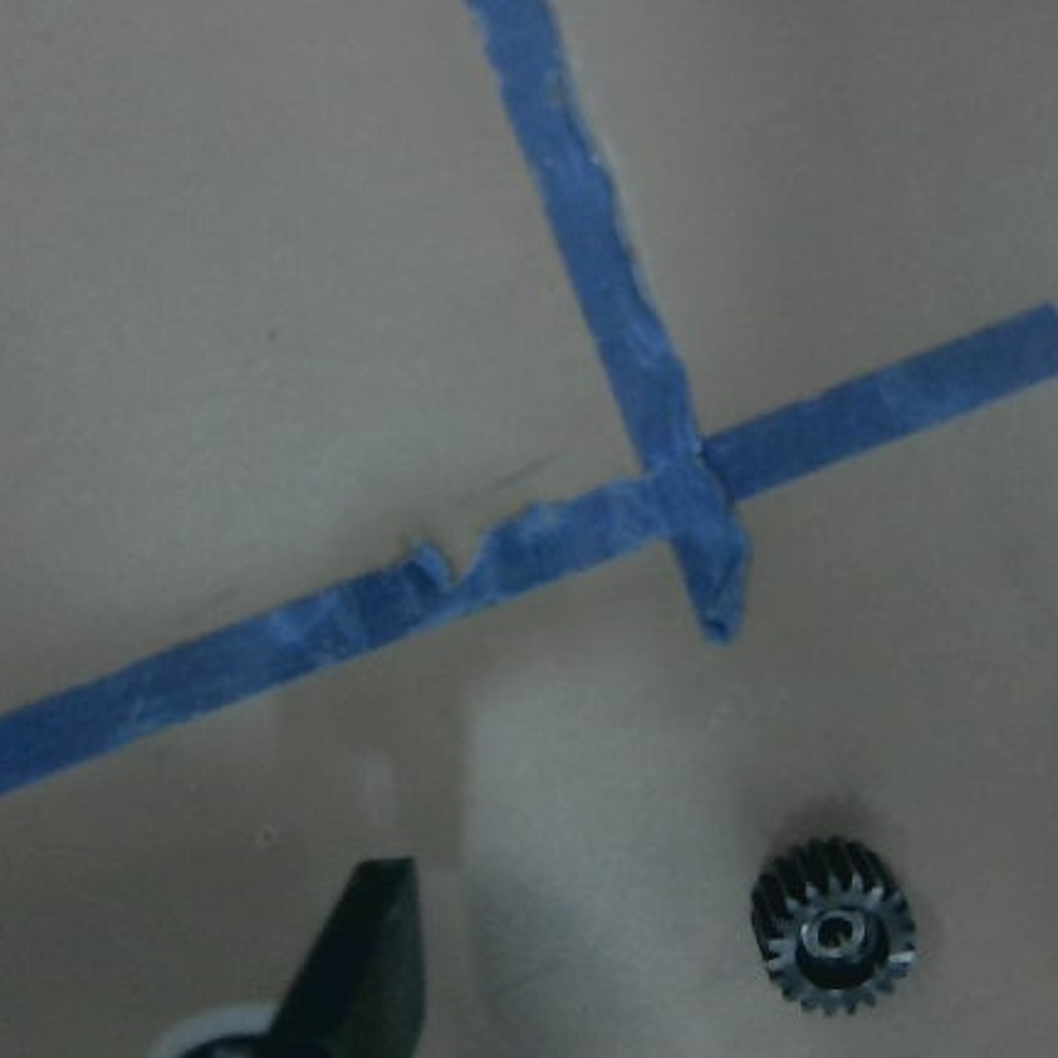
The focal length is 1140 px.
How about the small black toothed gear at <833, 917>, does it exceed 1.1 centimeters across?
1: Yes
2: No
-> 1
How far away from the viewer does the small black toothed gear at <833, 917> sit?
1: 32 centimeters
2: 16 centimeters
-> 2
